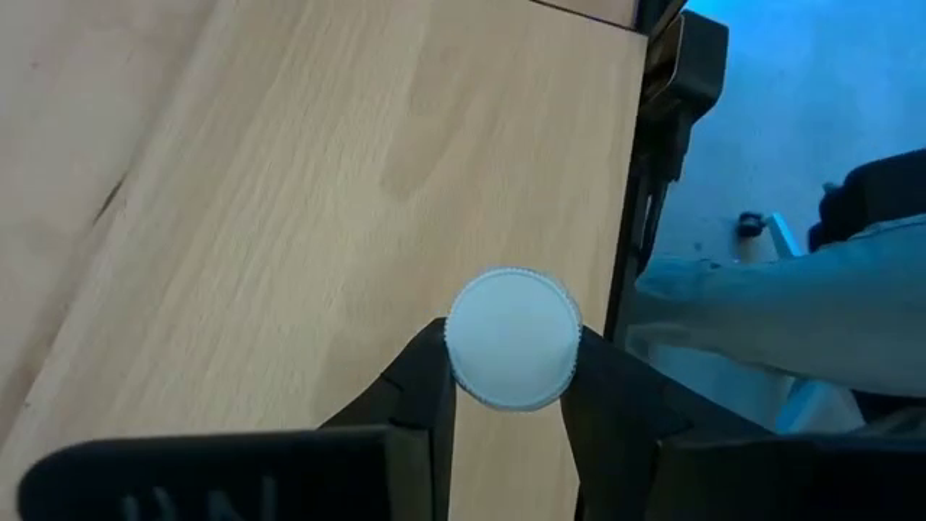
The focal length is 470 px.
Along the camera's viewing axis, the white cap is 0.092 m out.
A grasp on the white cap requires a jaw opening of about 0.026 m.
